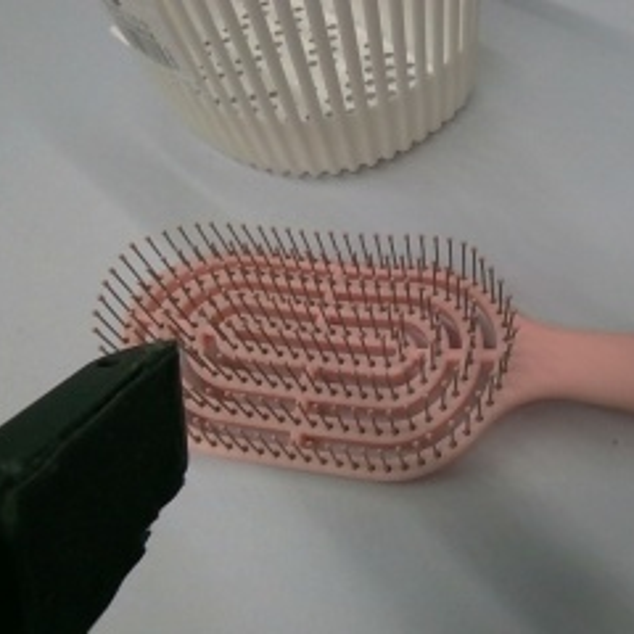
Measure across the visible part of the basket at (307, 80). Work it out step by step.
True size ≈ 10.9 cm
Edge pixels: (167, 88), (468, 88)
Apparent size = 468 - 167 = 301 px
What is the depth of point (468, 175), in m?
0.215
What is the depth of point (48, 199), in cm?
23.3
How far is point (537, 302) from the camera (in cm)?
18.7
